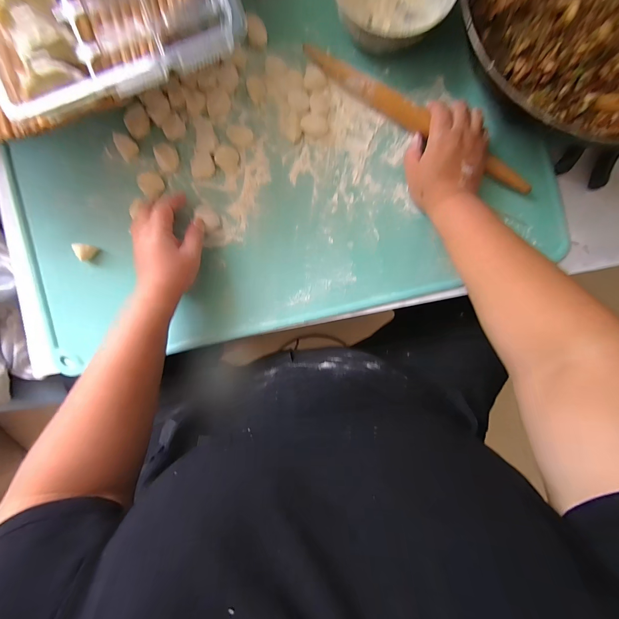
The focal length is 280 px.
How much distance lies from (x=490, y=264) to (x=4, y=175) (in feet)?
1.996

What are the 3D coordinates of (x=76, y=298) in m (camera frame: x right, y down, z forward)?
(-0.318, -0.016, 0.382)

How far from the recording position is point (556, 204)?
358mm

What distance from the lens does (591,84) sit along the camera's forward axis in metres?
0.293

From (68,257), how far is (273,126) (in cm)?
32.5

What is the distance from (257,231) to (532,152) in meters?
0.367

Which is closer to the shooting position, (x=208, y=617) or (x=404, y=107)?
(x=208, y=617)

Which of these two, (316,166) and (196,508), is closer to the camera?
(196,508)

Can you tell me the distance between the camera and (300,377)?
328 millimetres

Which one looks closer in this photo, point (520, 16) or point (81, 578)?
point (81, 578)

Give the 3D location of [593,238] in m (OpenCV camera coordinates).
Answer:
(0.374, -0.094, 0.369)

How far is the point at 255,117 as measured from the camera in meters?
0.366

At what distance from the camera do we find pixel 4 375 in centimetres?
51.0

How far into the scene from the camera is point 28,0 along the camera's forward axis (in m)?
0.231

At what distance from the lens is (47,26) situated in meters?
0.226

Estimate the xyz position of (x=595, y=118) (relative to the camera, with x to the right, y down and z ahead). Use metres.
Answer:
(0.303, -0.202, 0.297)

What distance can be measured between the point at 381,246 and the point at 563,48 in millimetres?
260

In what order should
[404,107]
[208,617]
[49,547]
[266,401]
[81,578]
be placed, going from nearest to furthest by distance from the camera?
1. [208,617]
2. [81,578]
3. [49,547]
4. [266,401]
5. [404,107]

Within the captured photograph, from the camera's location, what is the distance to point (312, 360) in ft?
1.188

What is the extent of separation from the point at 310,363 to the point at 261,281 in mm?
126

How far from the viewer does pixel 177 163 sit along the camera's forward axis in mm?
367

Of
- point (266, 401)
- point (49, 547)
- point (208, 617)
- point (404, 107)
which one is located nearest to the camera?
point (208, 617)

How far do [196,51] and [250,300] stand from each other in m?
0.251
